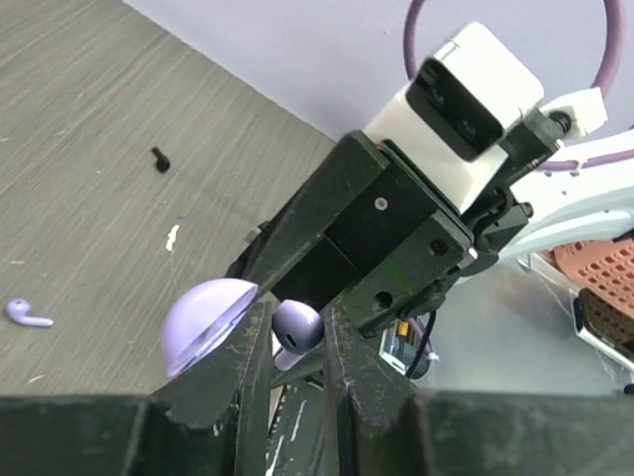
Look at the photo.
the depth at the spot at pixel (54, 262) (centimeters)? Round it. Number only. 39
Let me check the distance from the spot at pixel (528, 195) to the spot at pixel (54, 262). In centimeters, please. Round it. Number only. 37
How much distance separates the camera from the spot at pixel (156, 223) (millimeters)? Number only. 456
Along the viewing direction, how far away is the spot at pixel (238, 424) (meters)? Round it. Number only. 0.07
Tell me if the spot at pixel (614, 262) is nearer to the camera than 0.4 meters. nope
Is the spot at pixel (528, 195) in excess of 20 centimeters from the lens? yep
